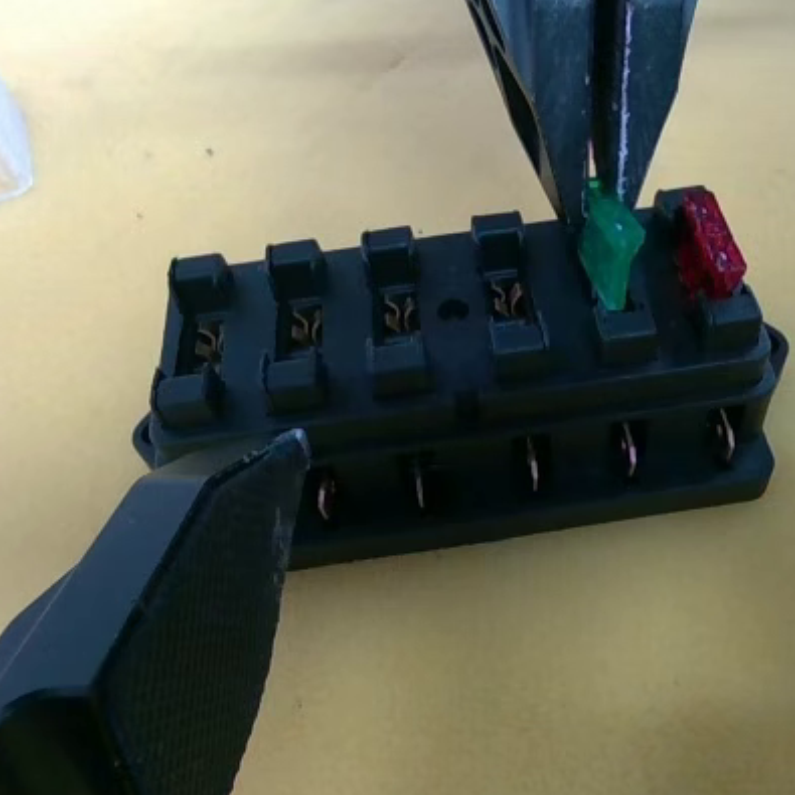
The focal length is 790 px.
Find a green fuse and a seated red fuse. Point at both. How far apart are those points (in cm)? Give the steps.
Green fuse: at (606, 246), depth ~ 10.8 cm
Seated red fuse: at (703, 244), depth ~ 11.3 cm
Offset across the image ~ 1.5 cm
Depth offset = 11.3 - 10.8 = 0.5 cm
Distance = sqrt(offset across the image**2 + depth offset**2) = sqrt(1.5**2 + 0.5**2) = 1.6 cm
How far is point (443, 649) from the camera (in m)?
0.12
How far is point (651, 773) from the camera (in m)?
0.10
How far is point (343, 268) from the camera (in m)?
0.13
